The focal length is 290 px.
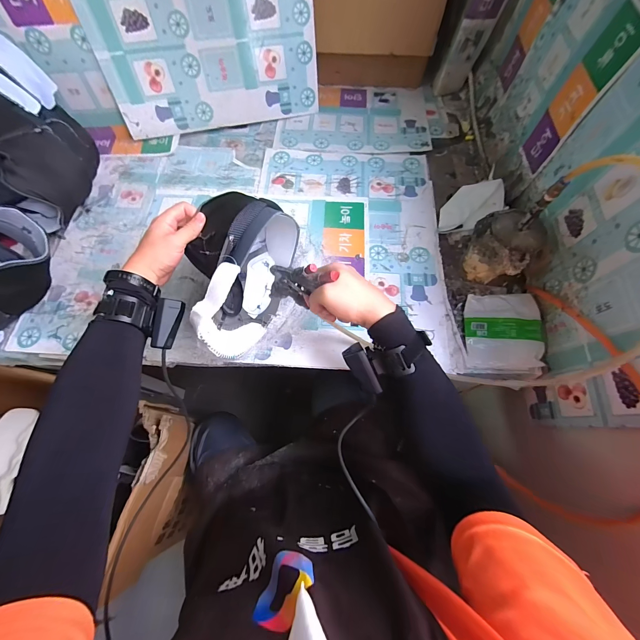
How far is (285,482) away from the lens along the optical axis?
539mm

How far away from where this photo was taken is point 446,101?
80.1cm

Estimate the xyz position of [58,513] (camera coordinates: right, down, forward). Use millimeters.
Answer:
(-254, 188, 279)

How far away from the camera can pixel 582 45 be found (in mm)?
467

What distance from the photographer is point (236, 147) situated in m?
0.718

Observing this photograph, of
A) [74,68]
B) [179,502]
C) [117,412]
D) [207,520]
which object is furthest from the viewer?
[179,502]

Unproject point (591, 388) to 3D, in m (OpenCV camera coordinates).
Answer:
(0.403, 0.102, 0.427)

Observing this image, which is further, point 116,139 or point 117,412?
point 116,139

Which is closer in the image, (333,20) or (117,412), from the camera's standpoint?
(117,412)

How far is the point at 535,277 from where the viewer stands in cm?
54.8

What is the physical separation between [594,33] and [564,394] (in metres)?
0.567

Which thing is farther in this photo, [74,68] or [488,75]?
[488,75]

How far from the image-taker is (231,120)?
73.5 cm

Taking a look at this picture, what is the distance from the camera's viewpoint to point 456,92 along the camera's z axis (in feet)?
2.639

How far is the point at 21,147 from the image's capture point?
0.506 metres

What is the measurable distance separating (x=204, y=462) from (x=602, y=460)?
750 millimetres

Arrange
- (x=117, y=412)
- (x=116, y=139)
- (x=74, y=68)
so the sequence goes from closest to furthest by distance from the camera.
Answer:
1. (x=117, y=412)
2. (x=74, y=68)
3. (x=116, y=139)

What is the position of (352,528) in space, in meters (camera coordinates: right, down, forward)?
(0.042, 0.271, 0.373)

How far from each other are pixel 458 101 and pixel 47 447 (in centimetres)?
110.5

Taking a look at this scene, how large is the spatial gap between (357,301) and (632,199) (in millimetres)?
391

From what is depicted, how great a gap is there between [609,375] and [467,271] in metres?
0.257

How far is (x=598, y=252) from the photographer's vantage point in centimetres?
42.3

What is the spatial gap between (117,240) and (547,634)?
2.662ft
